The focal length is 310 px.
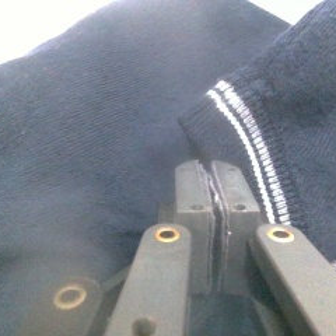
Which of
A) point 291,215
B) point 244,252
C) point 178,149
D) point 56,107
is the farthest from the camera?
point 178,149

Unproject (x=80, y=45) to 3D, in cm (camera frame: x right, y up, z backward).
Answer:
(-4.7, 6.6, -16.5)

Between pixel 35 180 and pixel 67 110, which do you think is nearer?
pixel 35 180

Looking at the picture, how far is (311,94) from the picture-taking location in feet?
0.403

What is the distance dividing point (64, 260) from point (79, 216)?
0.018m

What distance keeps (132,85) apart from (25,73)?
52 millimetres

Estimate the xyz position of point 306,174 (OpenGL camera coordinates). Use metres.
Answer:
(0.055, -0.003, -0.120)

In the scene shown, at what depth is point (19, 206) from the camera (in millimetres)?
126

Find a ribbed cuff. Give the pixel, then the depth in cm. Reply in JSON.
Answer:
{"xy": [272, 150], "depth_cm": 11.9}

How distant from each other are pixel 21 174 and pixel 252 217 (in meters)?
0.084

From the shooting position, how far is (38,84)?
0.461 feet

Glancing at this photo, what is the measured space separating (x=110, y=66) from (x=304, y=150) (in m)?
0.108

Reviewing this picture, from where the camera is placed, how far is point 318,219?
11.6 centimetres

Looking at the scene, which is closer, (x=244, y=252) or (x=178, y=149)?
(x=244, y=252)

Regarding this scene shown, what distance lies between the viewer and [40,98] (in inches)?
5.33

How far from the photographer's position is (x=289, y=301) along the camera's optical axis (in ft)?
0.180

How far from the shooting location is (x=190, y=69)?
18.6cm

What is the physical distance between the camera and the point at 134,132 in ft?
0.511
